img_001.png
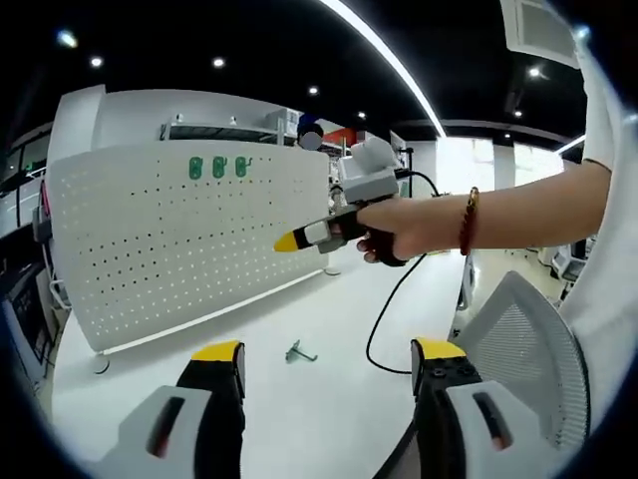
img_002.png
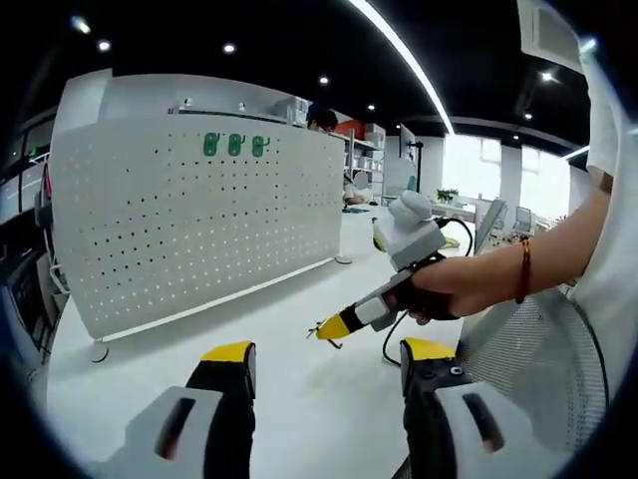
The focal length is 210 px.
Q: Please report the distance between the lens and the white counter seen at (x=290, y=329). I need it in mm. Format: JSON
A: {"answer_mm": 342}
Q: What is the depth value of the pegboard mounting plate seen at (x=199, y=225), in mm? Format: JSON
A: {"answer_mm": 333}
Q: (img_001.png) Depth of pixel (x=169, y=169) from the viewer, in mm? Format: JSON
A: {"answer_mm": 287}
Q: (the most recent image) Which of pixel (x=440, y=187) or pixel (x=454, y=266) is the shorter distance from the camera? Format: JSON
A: {"answer": "pixel (x=454, y=266)"}
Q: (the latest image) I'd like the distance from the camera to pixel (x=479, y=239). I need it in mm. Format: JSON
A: {"answer_mm": 891}
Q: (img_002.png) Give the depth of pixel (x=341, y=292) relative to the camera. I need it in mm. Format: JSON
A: {"answer_mm": 473}
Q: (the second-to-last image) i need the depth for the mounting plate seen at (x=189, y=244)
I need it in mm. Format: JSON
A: {"answer_mm": 348}
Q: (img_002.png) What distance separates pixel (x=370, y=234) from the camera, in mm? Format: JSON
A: {"answer_mm": 992}
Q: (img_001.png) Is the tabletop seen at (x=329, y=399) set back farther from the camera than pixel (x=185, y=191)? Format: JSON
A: {"answer": false}
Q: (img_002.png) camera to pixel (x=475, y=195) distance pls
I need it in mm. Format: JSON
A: {"answer_mm": 4353}
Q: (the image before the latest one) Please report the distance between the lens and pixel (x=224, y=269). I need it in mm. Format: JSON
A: {"answer_mm": 417}
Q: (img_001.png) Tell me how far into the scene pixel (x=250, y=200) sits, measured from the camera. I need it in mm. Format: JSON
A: {"answer_mm": 439}
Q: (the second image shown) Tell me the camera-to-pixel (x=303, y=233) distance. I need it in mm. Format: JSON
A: {"answer_mm": 542}
